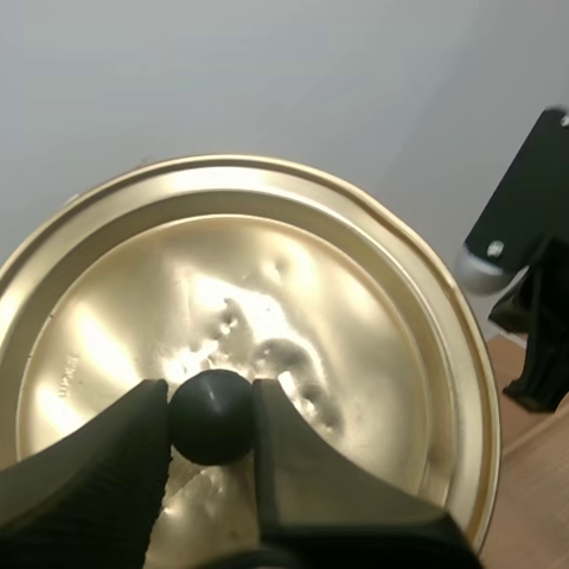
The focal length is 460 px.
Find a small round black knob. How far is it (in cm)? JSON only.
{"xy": [210, 408], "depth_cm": 12.0}
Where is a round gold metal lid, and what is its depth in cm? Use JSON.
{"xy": [257, 267], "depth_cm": 15.9}
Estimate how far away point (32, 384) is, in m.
0.15
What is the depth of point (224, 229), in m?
0.16
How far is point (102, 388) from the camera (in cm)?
14.9
